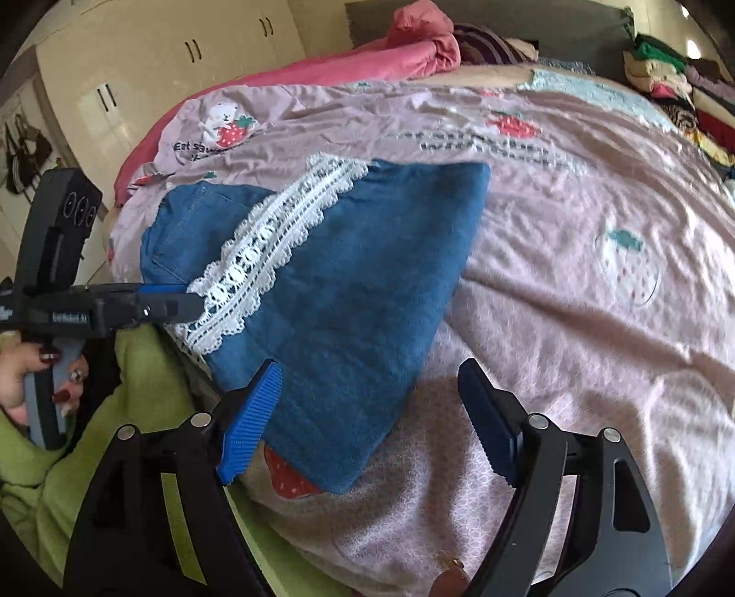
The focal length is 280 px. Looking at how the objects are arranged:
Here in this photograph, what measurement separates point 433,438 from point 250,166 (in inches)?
18.00

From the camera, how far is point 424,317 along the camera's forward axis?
0.14 metres

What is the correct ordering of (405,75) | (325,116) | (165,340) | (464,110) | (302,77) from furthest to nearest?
(405,75) → (302,77) → (325,116) → (464,110) → (165,340)

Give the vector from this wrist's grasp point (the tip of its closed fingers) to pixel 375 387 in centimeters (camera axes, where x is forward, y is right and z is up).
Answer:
(0.2, 0.3, -0.9)

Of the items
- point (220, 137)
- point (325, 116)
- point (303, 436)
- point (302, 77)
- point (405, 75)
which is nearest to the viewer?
point (303, 436)

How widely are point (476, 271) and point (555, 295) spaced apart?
0.05 meters

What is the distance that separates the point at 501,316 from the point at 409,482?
0.09 meters

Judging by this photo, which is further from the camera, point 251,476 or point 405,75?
point 405,75

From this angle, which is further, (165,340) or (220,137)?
(220,137)

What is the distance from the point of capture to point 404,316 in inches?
5.74

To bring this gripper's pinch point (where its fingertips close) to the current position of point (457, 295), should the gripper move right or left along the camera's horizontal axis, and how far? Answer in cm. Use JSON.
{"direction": "right", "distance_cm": 4.9}

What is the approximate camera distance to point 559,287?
0.14m

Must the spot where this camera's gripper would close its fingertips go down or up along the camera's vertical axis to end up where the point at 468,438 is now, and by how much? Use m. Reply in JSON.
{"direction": "down", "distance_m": 0.026}

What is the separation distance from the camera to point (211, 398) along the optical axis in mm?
178

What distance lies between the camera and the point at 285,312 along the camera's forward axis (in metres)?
0.17

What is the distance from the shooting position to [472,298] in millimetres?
147

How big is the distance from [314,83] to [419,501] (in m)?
0.86

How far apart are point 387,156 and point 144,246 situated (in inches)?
11.66

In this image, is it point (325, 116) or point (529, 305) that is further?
point (325, 116)

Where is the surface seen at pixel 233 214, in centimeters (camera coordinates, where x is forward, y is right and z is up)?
(25.9, -13.6, 8.0)

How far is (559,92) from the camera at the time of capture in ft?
1.28

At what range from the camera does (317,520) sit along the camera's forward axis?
0.11 meters

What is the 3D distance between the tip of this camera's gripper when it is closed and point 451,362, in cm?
4.1

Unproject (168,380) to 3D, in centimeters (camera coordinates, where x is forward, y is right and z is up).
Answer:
(16.4, -14.5, -6.4)

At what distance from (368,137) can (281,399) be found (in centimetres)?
34.0

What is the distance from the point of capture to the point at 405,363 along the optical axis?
0.13m

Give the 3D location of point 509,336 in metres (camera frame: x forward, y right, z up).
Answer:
(0.130, 0.072, -0.022)
